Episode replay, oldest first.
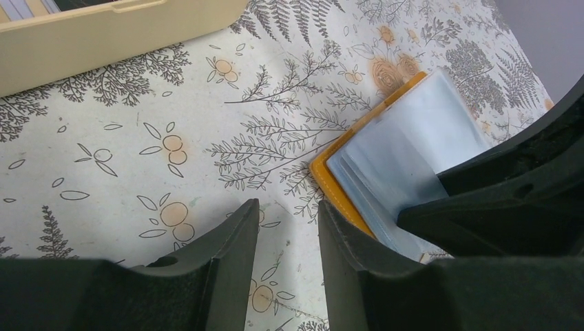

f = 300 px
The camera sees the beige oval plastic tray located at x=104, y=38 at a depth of 123 millimetres.
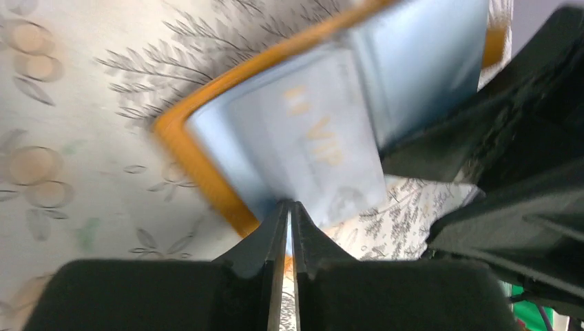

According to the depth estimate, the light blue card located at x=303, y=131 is 126 millimetres from the camera.
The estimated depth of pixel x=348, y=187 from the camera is 150 millimetres.
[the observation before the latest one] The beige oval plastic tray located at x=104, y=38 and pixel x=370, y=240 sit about 133 millimetres from each other.
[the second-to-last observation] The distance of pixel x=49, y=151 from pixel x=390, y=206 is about 183 millimetres.
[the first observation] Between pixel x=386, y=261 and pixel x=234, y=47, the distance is 166 millimetres.
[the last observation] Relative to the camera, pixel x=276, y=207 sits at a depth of 131 millimetres.
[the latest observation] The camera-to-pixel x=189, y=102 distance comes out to 111 millimetres.
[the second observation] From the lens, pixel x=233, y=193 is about 131 millimetres away.
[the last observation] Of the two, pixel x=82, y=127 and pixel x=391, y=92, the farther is pixel x=391, y=92.
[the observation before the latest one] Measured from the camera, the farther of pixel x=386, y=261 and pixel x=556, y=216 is pixel x=556, y=216.
